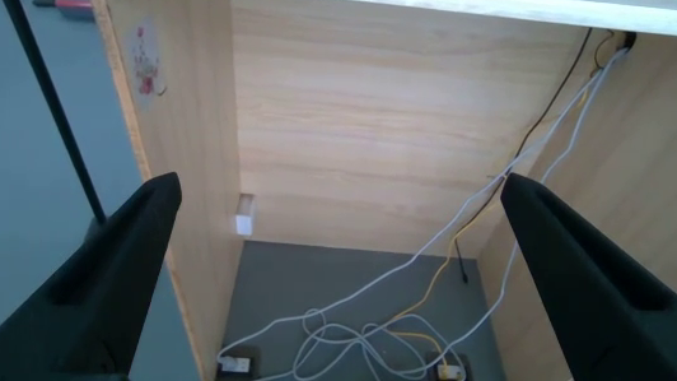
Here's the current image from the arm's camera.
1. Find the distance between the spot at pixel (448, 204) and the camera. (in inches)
That's 45.3 in.
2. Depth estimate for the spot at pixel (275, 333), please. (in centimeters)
106.3 cm from the camera.
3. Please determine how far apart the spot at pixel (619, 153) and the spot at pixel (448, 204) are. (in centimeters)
Somewhere around 42.5 cm.
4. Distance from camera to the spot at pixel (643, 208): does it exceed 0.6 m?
yes
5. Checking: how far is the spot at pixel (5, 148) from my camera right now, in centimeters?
I'd estimate 129.7 cm.
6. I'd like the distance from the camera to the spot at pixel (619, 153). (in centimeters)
I'd estimate 80.0 cm.
